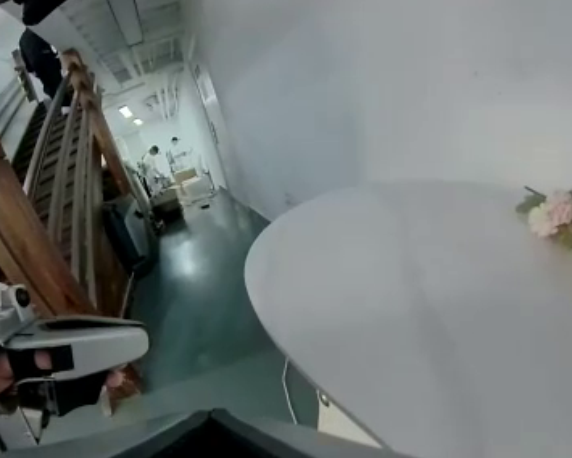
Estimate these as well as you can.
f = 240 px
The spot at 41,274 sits 0.5m from the camera.
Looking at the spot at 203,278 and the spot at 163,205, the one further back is the spot at 163,205.
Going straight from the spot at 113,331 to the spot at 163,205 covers 3.5m.
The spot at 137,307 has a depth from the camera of 1.5m.
